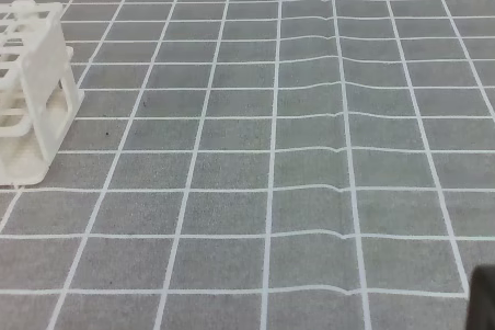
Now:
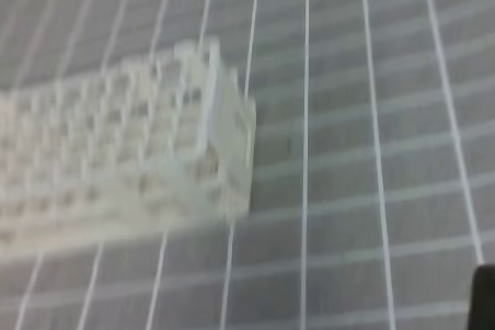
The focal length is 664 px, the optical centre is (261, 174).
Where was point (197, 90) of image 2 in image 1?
[23, 39]
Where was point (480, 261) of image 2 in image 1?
[266, 255]
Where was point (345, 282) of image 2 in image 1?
[125, 256]
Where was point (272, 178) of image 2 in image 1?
[79, 156]
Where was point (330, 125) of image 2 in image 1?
[154, 123]
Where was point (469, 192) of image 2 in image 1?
[271, 196]
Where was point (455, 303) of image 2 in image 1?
[231, 287]
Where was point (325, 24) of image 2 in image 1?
[176, 46]
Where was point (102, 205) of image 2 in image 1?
out of view
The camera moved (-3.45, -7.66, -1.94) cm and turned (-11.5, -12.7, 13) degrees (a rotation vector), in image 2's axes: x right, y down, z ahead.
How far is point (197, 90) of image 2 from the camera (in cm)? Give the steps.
Match in image 1: (23, 39)
Lens distortion: small
With the camera's turn undone = (23, 39) rotated by (11.5, 12.7, -13) degrees = (132, -53)
Disparity in y = -53 - 90 = -143 px
Pixels from centre = -53 - 174 = -227 px
Depth = (focal length * move down - pixels from centre * move ahead) / disparity = (664 * (-7.66) - (-227) * (-1.94)) / (-143) = (-5086.24 - 440.38) / (-143) = -5526.62 / (-143) = 38.6 cm
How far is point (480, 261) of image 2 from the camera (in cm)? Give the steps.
Match in image 1: (266, 255)
Lens distortion: small
With the camera's turn undone = (266, 255) rotated by (11.5, 12.7, -13) degrees = (418, 102)
Disparity in y = 102 - 261 = -159 px
Pixels from centre = 102 - 174 = -72 px
Depth = (focal length * move down - pixels from centre * move ahead) / disparity = (664 * (-7.66) - (-72) * (-1.94)) / (-159) = (-5086.24 - 139.68) / (-159) = -5225.92 / (-159) = 32.9 cm
